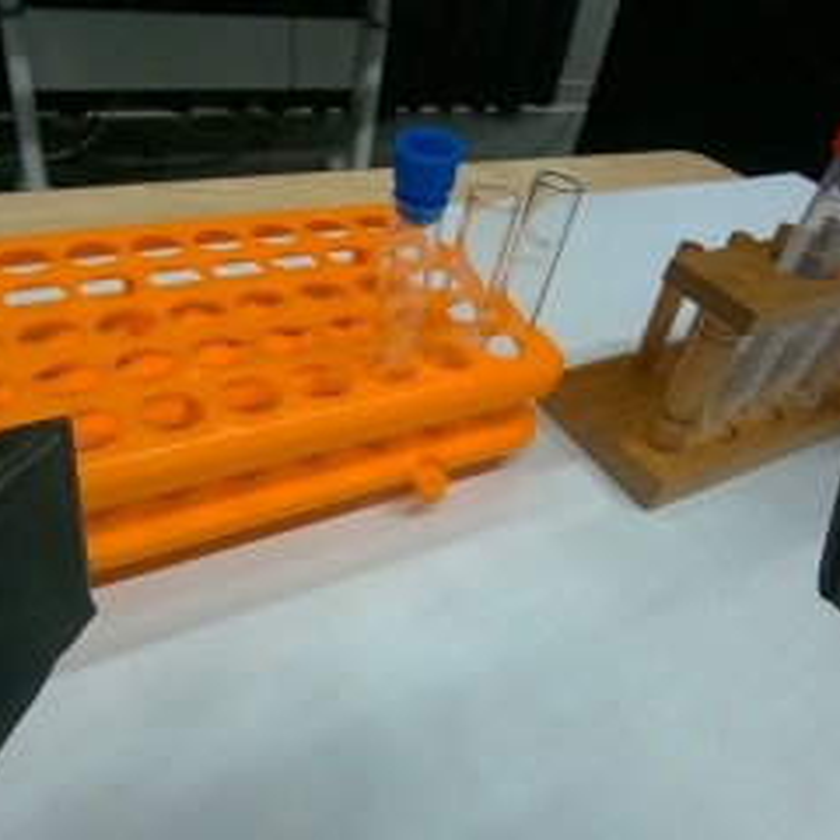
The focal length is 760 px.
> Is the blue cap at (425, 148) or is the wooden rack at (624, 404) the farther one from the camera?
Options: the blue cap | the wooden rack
the wooden rack
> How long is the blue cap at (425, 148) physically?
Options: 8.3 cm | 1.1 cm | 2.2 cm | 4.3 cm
2.2 cm
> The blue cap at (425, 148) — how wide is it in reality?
1.4 cm
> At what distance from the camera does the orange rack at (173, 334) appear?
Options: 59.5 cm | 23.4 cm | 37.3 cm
23.4 cm
